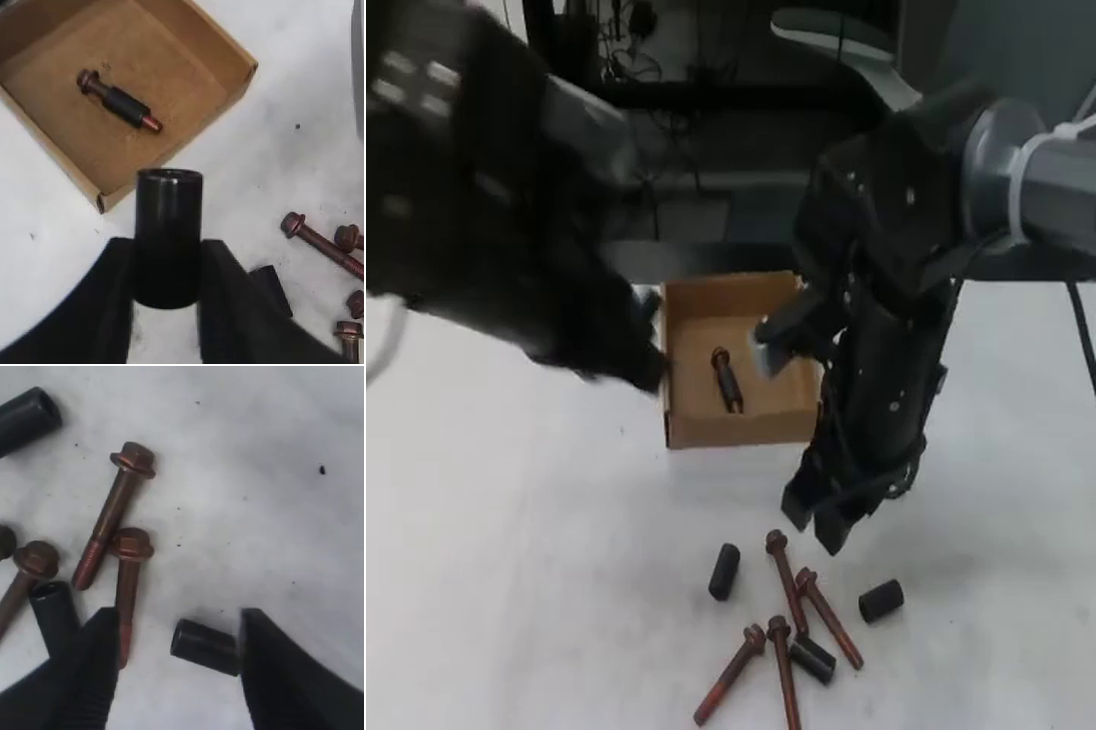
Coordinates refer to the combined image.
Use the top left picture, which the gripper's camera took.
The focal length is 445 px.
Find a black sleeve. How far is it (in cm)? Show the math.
Position in the image: (169, 226)
Edge pixels: (134, 238), (199, 239)
Span in pixels = sqrt((199 - 134)^2 + (239 - 238)^2) = 65 px
Real span: about 1.7 cm
Depth = focal length * real span / span in pixels = 445 * 1.7 / 65 = 11.6 cm
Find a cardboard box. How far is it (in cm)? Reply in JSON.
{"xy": [188, 22], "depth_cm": 35.0}
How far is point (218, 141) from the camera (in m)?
0.343
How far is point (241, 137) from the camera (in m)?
0.345
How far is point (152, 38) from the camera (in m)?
0.373
